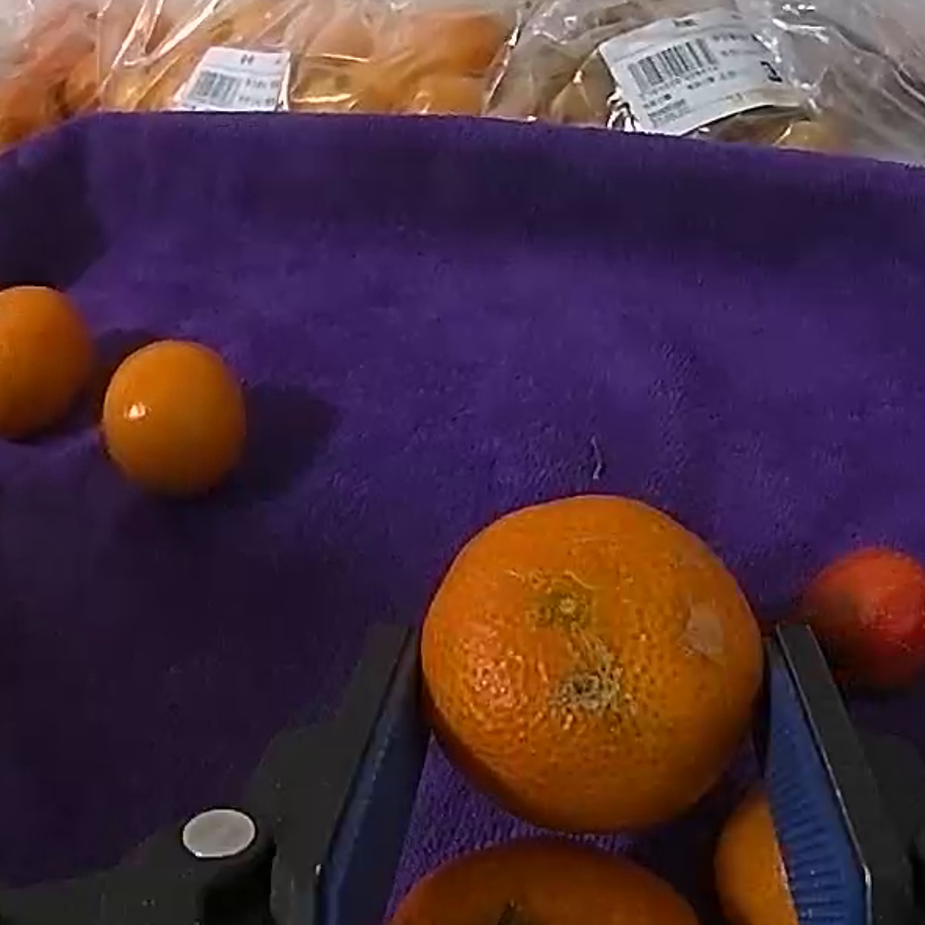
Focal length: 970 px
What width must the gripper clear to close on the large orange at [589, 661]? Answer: Roughly 0.039 m.
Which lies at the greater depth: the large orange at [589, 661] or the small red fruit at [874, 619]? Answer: The small red fruit.
